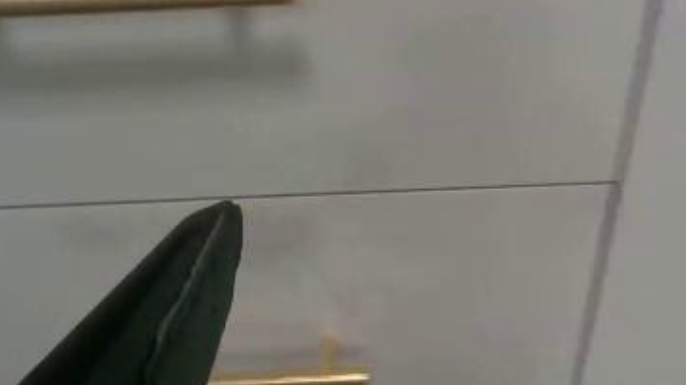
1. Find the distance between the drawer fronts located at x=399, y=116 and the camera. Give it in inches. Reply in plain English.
About 12.0 in.
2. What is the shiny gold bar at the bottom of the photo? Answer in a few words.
A drawer handle
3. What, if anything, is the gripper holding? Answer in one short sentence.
The gripper doesn't appear to be holding anything.
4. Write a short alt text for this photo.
Dark gripper tip before pale drawers
